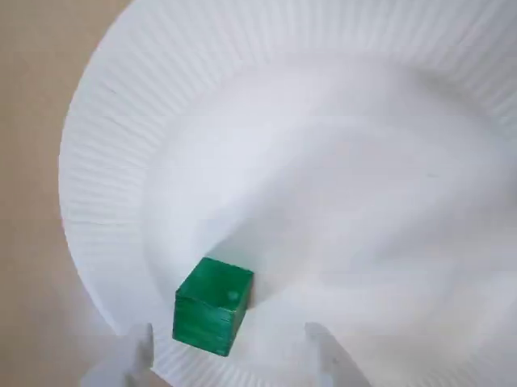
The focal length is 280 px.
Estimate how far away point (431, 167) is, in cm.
8.8
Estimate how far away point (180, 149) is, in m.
0.100
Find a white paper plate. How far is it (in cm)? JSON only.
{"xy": [105, 201], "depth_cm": 10.9}
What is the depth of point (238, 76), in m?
0.087
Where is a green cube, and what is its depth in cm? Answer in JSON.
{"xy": [212, 306], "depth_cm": 9.3}
